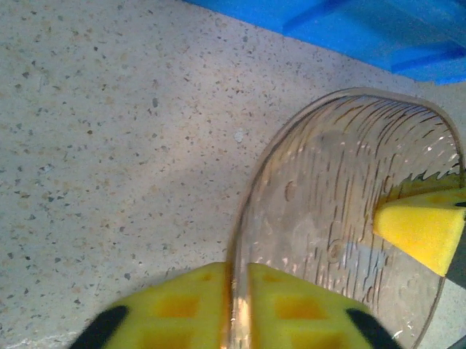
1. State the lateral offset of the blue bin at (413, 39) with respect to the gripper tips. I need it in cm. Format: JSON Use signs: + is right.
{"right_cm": 13.2}
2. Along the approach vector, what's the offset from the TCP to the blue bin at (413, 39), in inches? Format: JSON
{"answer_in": 6.7}
